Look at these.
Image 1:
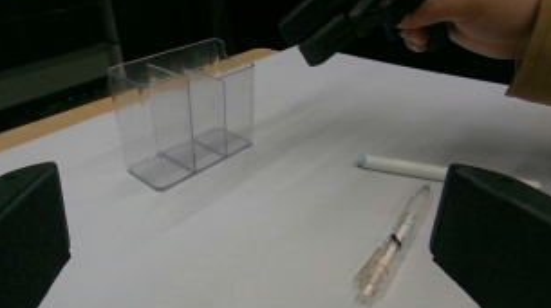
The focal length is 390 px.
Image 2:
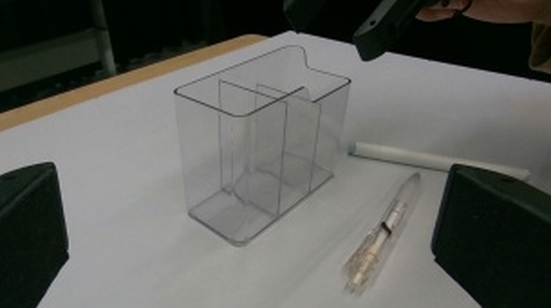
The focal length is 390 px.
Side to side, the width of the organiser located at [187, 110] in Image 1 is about 0.13 m.
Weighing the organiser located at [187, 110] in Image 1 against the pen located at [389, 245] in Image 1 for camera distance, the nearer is the pen.
